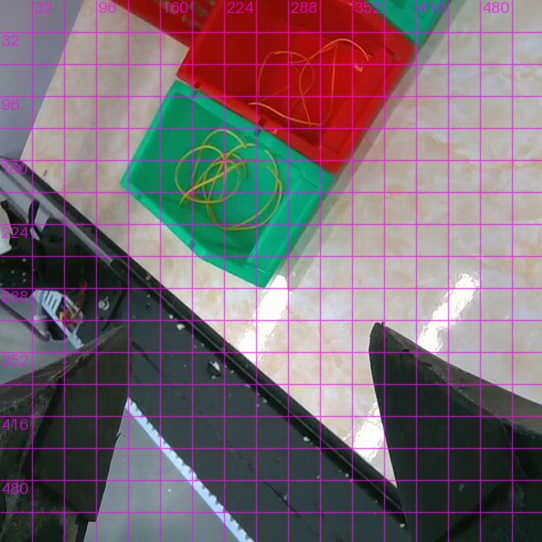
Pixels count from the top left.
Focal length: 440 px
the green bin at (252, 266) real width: 120 mm
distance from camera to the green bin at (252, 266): 402 mm
